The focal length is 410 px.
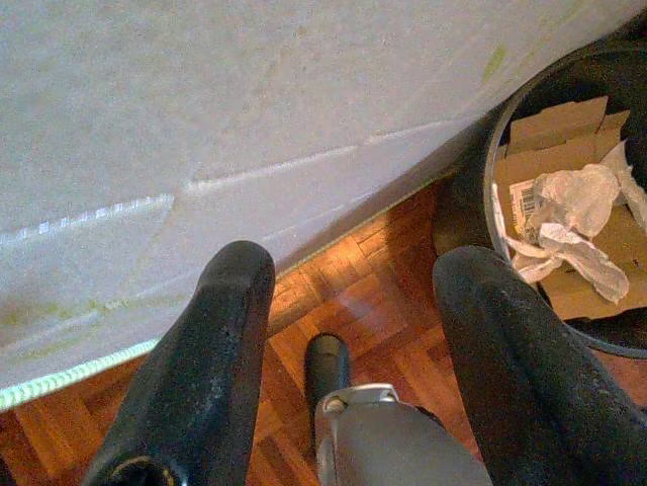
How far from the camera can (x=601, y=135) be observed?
1.576 feet

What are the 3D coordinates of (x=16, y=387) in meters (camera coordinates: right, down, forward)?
(-0.212, 0.097, 0.276)

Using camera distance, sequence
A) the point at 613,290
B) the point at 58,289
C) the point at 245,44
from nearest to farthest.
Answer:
the point at 245,44 → the point at 58,289 → the point at 613,290

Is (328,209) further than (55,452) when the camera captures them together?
No

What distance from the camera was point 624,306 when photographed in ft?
1.47

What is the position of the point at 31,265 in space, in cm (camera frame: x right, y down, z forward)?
(-9.4, 0.7, 12.9)

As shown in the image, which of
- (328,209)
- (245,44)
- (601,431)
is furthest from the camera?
(328,209)

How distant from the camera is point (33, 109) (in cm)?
7.6

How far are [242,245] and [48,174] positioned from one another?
1.88 inches

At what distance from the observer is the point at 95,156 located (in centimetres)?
9.9

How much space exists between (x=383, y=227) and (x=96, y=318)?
1.538 ft

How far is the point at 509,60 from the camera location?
24.5 cm

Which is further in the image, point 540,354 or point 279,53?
point 279,53

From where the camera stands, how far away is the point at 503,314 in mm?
72

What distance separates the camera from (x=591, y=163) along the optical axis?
491 millimetres

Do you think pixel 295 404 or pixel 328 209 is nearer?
pixel 328 209

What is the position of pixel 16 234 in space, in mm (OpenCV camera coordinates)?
(-84, -3, 109)

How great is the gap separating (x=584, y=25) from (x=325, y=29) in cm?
27.2

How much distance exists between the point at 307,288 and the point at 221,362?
57.5 centimetres

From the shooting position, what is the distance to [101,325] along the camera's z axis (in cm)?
25.8

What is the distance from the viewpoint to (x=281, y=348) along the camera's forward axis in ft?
2.06

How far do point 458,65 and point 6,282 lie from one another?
0.21 m
